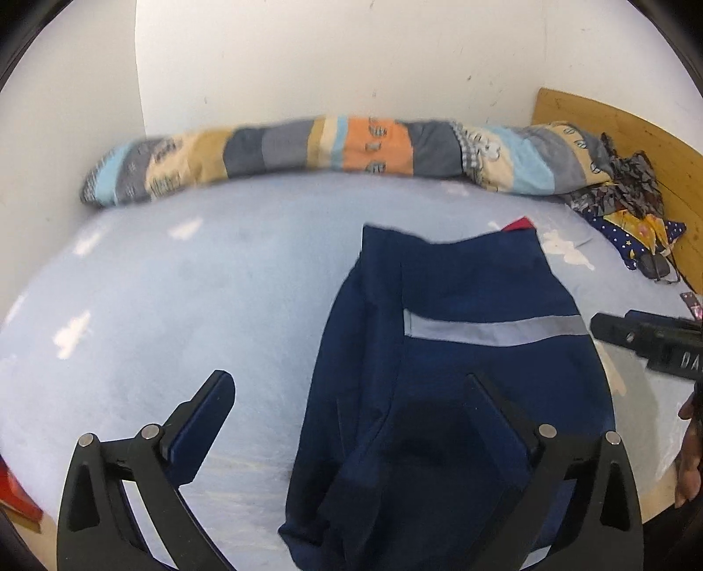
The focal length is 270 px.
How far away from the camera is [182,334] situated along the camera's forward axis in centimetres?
24.6

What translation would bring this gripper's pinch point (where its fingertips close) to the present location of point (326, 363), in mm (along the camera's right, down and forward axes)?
(-17, 15, 60)

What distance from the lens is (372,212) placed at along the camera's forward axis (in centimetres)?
44.2

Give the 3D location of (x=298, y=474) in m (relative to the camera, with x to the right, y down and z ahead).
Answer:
(-0.031, 0.110, 0.137)

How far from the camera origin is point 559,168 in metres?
0.495

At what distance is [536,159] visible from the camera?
0.524m

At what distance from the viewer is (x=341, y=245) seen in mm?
363

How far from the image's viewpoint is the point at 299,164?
584 millimetres

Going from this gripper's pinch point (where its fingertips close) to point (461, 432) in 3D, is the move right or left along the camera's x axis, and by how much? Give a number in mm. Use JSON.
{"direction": "right", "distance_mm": 68}

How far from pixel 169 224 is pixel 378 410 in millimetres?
531

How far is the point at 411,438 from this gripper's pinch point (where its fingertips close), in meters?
0.061

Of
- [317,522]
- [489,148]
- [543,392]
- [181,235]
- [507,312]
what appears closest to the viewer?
[317,522]

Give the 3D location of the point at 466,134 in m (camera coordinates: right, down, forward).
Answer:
(0.289, -0.396, 0.537)

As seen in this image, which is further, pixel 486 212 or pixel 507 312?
pixel 486 212

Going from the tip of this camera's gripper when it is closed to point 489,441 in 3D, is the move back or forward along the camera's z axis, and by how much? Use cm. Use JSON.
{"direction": "back", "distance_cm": 5.6}

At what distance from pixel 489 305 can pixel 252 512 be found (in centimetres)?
25.0

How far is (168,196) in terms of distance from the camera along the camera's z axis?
0.579 meters

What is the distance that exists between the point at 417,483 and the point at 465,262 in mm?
214

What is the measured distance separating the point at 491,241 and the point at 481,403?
246 millimetres

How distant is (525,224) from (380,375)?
11.66 inches

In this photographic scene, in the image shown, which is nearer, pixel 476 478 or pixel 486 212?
pixel 476 478

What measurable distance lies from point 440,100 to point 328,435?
3.969ft

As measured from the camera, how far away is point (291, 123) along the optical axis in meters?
0.575

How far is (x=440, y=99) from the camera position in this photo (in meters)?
0.859

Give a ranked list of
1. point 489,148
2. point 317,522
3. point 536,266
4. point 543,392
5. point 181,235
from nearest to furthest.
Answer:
point 317,522 → point 543,392 → point 536,266 → point 181,235 → point 489,148

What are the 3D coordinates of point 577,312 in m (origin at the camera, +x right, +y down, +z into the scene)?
(0.236, 0.019, 0.204)
